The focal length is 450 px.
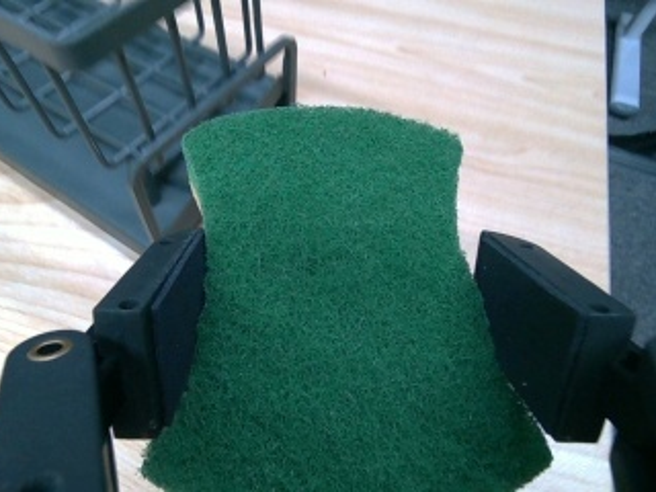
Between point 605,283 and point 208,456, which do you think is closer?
point 208,456

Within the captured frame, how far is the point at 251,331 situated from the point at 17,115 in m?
0.196

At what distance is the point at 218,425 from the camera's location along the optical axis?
7.7 centimetres

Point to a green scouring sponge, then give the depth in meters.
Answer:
(333, 296), 0.085 meters

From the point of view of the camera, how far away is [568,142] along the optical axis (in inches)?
9.47

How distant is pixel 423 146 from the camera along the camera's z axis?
10.1 cm

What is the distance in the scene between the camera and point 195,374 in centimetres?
8.1

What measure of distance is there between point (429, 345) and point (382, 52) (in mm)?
238

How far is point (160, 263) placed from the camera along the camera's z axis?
0.254 ft

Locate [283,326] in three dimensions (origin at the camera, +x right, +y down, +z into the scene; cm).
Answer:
(-0.8, 1.5, 8.2)

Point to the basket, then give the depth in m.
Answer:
(85, 93), 0.196 m

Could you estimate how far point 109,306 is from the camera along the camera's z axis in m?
0.065

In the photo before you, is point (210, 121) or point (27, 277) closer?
point (210, 121)

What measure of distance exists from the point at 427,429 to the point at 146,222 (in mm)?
122

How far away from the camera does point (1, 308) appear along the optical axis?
173 mm

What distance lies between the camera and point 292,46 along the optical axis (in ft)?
0.579

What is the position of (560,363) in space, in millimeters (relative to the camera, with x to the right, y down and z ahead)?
(36, 18, 71)

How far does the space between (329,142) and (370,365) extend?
48 mm

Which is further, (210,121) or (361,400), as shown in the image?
(210,121)
